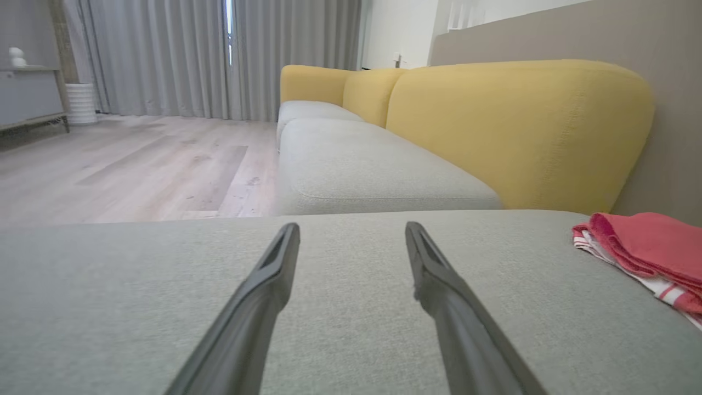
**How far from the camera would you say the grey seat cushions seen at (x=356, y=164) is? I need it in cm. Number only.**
67.8

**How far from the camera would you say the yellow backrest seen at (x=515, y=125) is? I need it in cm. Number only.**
68.9

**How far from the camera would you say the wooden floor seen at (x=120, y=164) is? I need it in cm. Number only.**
151.9

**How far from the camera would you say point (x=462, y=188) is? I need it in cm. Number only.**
64.8

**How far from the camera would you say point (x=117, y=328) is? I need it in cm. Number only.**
18.1

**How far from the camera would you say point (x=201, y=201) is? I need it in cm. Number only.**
120.0

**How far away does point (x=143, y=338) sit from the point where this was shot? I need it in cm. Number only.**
17.6

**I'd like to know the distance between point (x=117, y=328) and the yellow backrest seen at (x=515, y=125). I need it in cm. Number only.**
83.9

